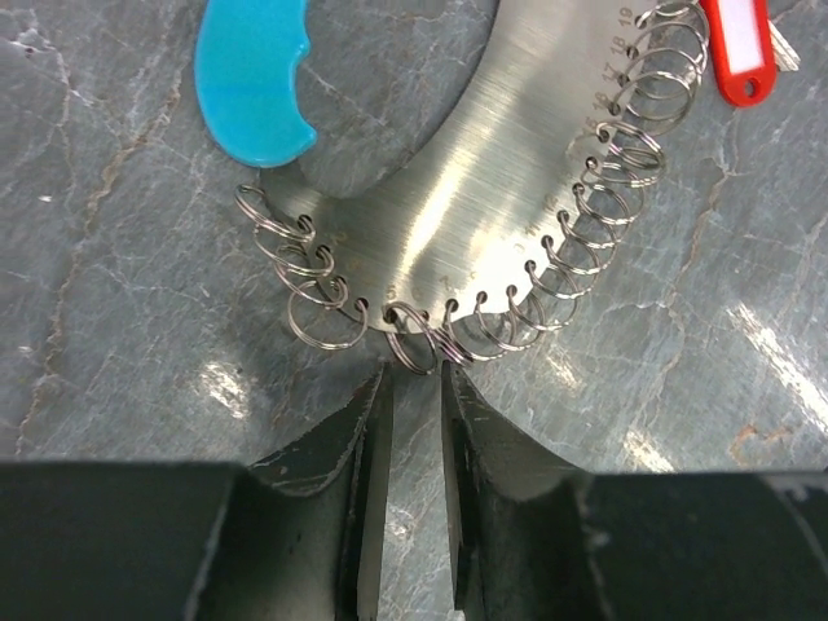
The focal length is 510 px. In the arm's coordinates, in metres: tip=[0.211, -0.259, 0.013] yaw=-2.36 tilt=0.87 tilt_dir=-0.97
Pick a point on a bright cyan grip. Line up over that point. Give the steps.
Bright cyan grip: pixel (252, 78)
Spot straight below the gripper: (412, 373)
Error right in the image ≈ -0.045 m
Error up in the image ≈ 0.083 m
Image right, in the arm's axes = (cos(yaw), sin(yaw)) = (cos(-2.36), sin(-2.36)) = (-0.710, -0.704)
Image up, in the arm's axes = (-sin(yaw), cos(yaw)) = (0.704, -0.710)
Move = error right × image right + error up × image up = -0.045 × (-0.710, -0.704) + 0.083 × (0.704, -0.710) = (0.090, -0.027) m
Target = tip + move = (0.211, -0.259) + (0.090, -0.027) = (0.301, -0.286) m
Distance to move = √(0.090² + (-0.027)²) = 0.094 m
Lined up already (within 0.02 m)? 0.094 ≥ 0.02, so no
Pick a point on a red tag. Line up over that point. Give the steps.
Red tag: pixel (735, 52)
Spot straight below the gripper: (412, 373)
Error right in the image ≈ 0.111 m
Error up in the image ≈ 0.104 m
Image right, in the arm's axes = (cos(yaw), sin(yaw)) = (cos(-2.36), sin(-2.36)) = (-0.710, -0.704)
Image up, in the arm's axes = (-sin(yaw), cos(yaw)) = (0.704, -0.710)
Move = error right × image right + error up × image up = 0.111 × (-0.710, -0.704) + 0.104 × (0.704, -0.710) = (-0.006, -0.152) m
Target = tip + move = (0.211, -0.259) + (-0.006, -0.152) = (0.205, -0.411) m
Distance to move = √((-0.006)² + (-0.152)²) = 0.152 m
Lined up already (within 0.02 m)? 0.152 ≥ 0.02, so no
